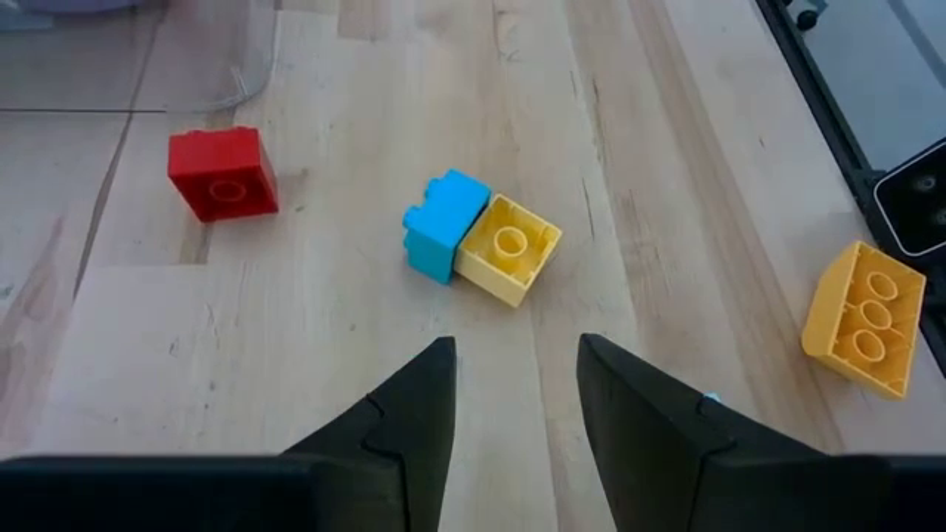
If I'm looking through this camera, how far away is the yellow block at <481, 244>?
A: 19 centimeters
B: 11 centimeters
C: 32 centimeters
A
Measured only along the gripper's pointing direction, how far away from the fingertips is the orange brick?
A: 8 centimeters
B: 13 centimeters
A
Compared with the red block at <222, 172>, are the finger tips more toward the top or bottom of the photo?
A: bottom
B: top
A
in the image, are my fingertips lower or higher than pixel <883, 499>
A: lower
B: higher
B
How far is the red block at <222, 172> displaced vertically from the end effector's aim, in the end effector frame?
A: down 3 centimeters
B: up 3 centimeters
B
